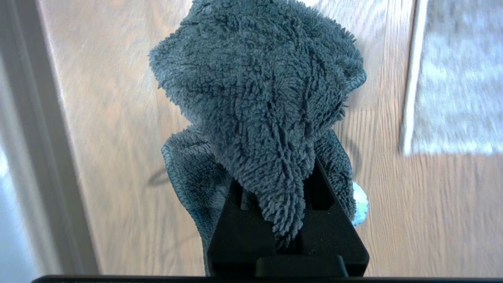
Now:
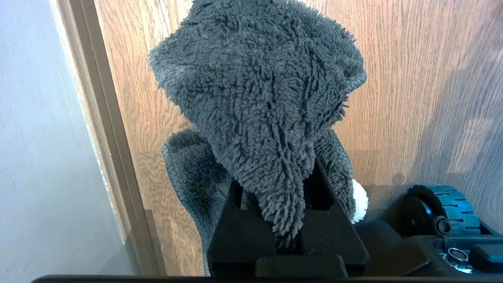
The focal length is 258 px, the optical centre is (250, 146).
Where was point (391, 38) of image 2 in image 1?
[460, 201]
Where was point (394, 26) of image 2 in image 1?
[464, 188]
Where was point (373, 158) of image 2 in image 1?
out of view
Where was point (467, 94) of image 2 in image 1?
out of view
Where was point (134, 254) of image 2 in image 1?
out of view
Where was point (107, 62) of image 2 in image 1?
[78, 214]
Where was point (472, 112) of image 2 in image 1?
out of view
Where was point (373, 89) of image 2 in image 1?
[433, 259]
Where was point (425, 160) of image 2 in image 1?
out of view
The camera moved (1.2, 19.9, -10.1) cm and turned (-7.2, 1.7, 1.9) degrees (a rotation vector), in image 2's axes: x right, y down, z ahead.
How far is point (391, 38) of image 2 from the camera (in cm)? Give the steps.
In image 1: (460, 201)
Lens distortion: small
With the camera's turn undone = (460, 201) rotated by (7.2, -1.7, -1.9) degrees = (445, 160)
Shift in y = 160 - 38 = 122 px
Pixels from centre = 160 - 146 = 14 px
Depth = (focal length · move down - pixels from centre · move ahead) / shift = (258 · 19.9 - 14 · (-10.1)) / 122 = (5134.2 - (-141.4)) / 122 = 5275.6 / 122 = 43.2 cm
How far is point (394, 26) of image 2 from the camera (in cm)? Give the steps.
In image 1: (464, 188)
Lens distortion: small
With the camera's turn undone = (464, 188) rotated by (7.2, -1.7, -1.9) degrees = (450, 148)
Shift in y = 148 - 26 = 122 px
Pixels from centre = 148 - 146 = 2 px
Depth = (focal length · move down - pixels from centre · move ahead) / shift = (258 · 19.9 - 2 · (-10.1)) / 122 = (5134.2 - (-20.2)) / 122 = 5154.4 / 122 = 42.2 cm
